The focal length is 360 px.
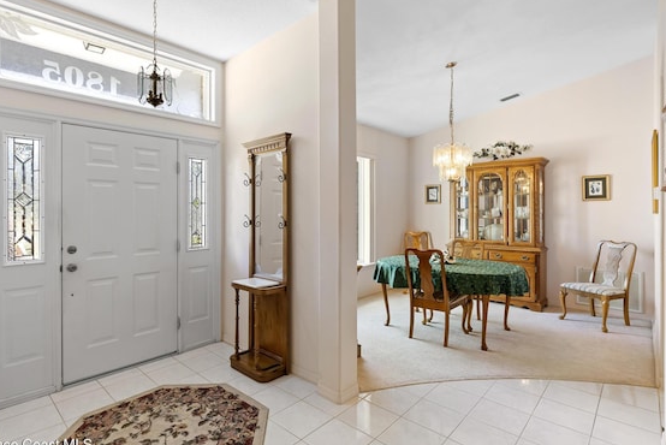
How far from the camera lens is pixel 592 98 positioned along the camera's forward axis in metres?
4.85

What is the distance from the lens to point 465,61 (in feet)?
12.5

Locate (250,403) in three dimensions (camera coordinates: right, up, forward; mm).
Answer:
(-585, -1272, 2525)

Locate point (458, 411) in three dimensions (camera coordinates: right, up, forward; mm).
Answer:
(837, -1267, 2487)

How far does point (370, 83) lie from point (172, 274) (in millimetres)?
2981

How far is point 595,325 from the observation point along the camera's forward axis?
14.3 ft

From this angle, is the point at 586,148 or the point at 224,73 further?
the point at 586,148

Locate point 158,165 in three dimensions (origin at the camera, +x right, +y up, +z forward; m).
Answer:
(-1.59, 0.52, 3.13)

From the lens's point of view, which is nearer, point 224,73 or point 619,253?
point 224,73

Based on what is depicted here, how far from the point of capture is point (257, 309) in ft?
10.0

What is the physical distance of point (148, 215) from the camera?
308 cm

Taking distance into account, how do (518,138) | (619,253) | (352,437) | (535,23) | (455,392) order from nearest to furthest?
1. (352,437)
2. (455,392)
3. (535,23)
4. (619,253)
5. (518,138)

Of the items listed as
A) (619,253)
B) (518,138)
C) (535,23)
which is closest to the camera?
(535,23)

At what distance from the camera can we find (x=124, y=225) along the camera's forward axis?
2.94 metres

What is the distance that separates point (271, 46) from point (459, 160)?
230 cm

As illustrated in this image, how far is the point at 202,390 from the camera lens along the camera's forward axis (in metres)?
2.69

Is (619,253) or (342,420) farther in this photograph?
(619,253)

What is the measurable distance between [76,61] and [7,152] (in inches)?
35.4

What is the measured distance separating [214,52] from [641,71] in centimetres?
510

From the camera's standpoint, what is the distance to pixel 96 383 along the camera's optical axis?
2.75 meters

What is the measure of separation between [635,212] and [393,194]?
3111mm

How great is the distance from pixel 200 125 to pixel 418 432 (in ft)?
10.3

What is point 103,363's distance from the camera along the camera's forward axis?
286 cm
